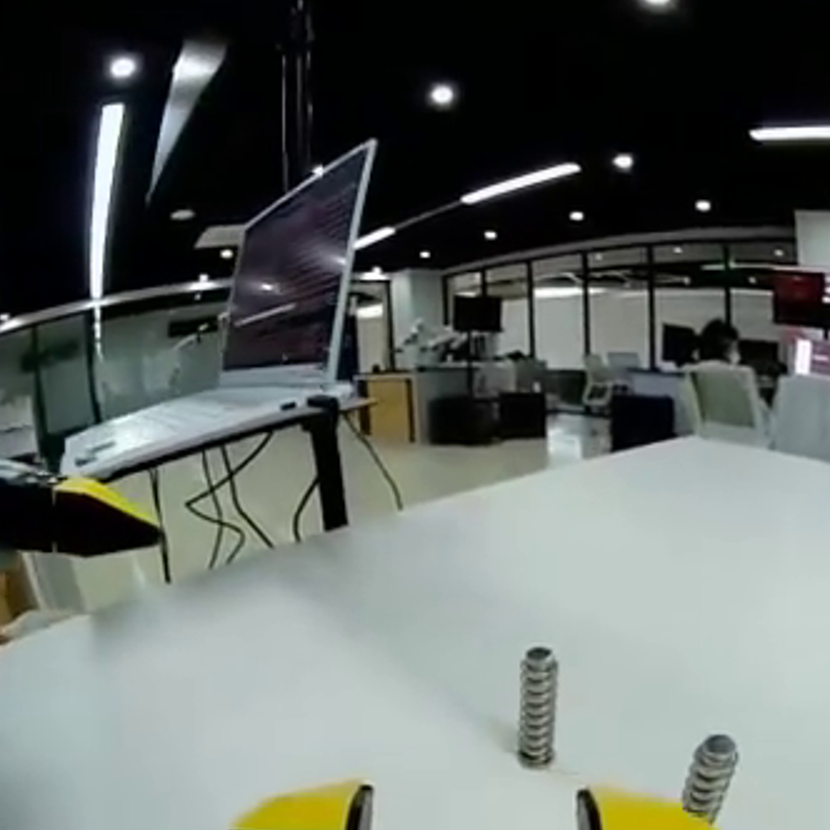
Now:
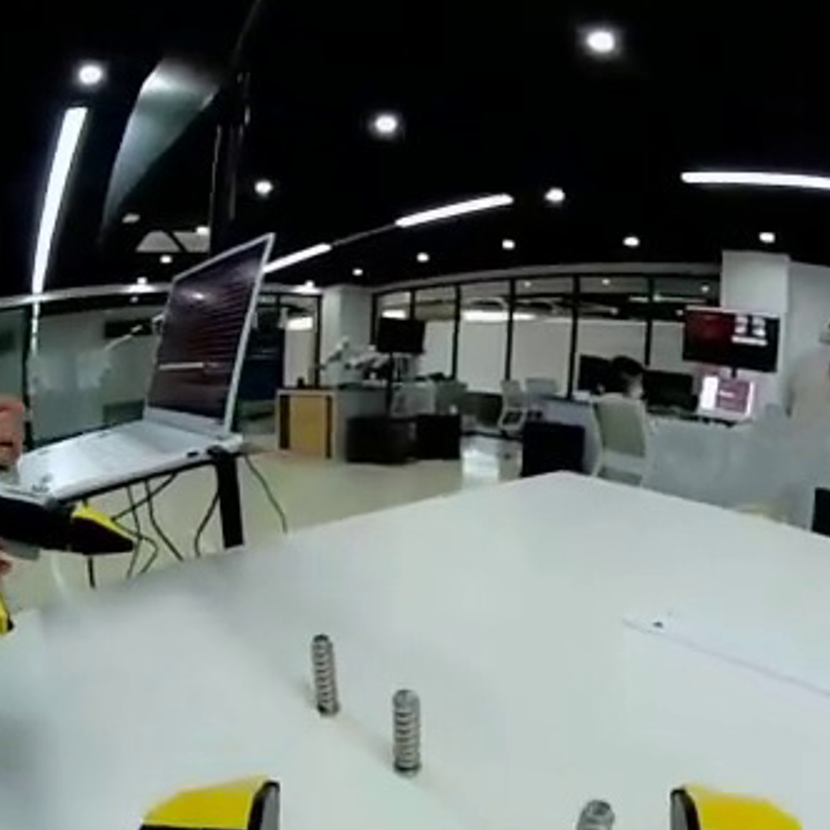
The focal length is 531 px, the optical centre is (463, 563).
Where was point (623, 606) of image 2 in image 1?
out of view
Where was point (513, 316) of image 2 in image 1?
[588, 290]
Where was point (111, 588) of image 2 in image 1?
[190, 581]
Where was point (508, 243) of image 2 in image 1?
[577, 215]
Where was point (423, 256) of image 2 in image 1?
[491, 233]
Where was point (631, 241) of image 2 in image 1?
[703, 205]
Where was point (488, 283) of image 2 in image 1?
[559, 258]
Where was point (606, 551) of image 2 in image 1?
[784, 519]
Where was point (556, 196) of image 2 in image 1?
[624, 162]
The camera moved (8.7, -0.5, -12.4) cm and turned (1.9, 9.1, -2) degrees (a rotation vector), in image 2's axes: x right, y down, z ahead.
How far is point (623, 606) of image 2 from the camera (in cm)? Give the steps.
Same point in image 1: out of view, so can't triangulate
Depth: about 54.0 cm
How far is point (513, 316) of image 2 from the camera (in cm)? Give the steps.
Same point in image 1: (588, 290)
Lens distortion: too large to triangulate
Depth: about 555.1 cm
